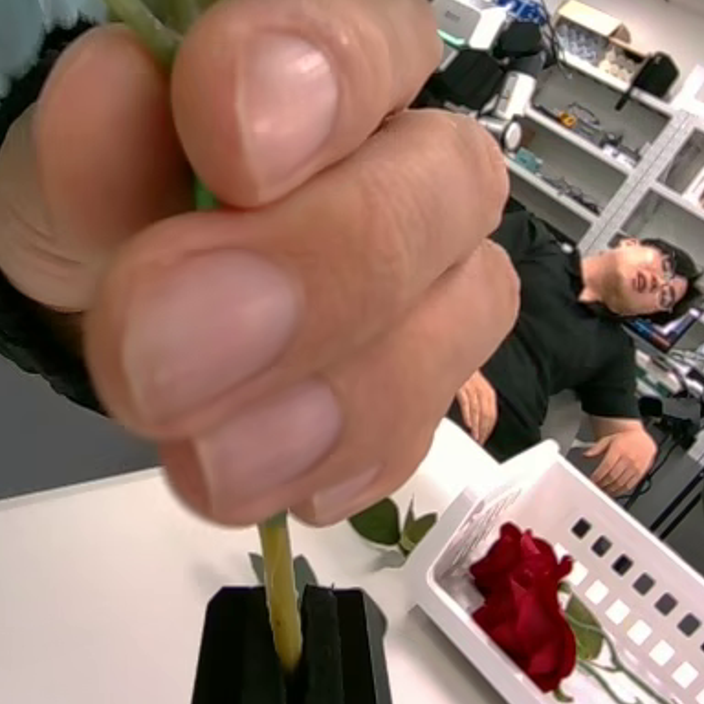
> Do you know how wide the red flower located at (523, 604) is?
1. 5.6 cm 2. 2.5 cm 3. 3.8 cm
1. 5.6 cm
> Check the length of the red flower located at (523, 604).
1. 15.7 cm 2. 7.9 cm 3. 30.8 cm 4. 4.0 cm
2. 7.9 cm
